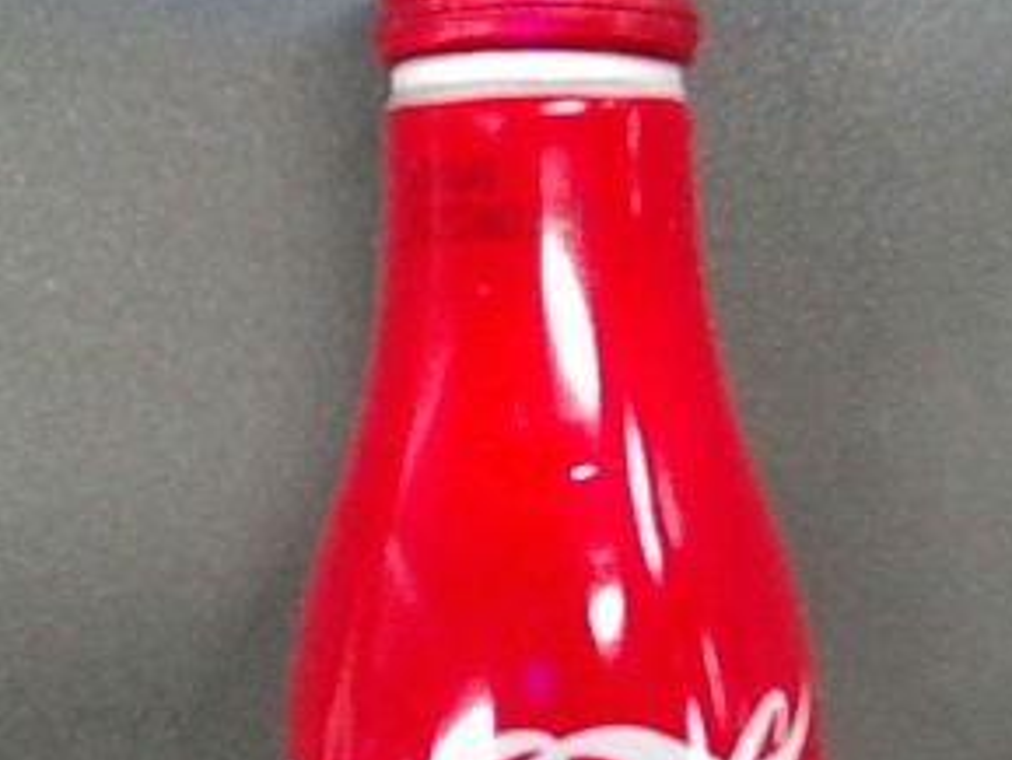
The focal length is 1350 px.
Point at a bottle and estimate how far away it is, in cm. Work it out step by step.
Location: (555, 709)
Edge pixels: (302, 618), (800, 618)
Span in pixels = 800 - 302 = 498 px
True span: about 4.2 cm
Distance = focal length * true span / span in pixels = 1350 * 4.2 / 498 = 11.4 cm
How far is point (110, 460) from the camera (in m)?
0.15
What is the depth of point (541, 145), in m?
0.11
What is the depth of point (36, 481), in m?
0.15
